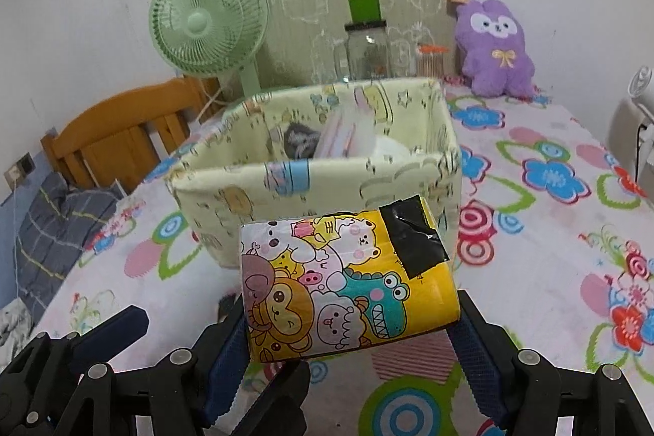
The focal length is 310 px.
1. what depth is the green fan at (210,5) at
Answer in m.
Approximately 0.347 meters.
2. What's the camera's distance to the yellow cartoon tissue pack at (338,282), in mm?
Approximately 100 millimeters.
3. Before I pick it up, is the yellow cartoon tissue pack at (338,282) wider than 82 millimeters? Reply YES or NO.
NO.
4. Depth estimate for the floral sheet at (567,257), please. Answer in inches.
Approximately 8.0 inches.
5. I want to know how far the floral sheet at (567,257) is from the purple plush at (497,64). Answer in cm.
Approximately 38.0 centimeters.
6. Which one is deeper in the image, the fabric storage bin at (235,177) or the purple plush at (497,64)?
The purple plush.
